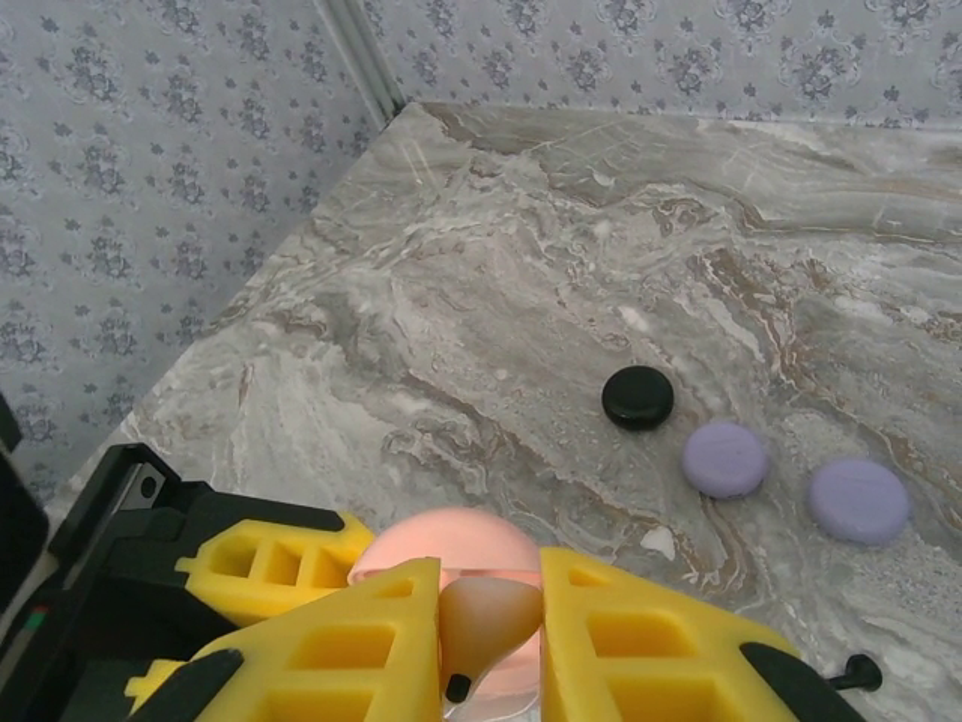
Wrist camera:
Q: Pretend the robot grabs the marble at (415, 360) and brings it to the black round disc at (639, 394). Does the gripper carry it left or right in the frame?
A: right
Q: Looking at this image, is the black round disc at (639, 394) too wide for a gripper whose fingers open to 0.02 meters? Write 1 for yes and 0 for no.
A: 1
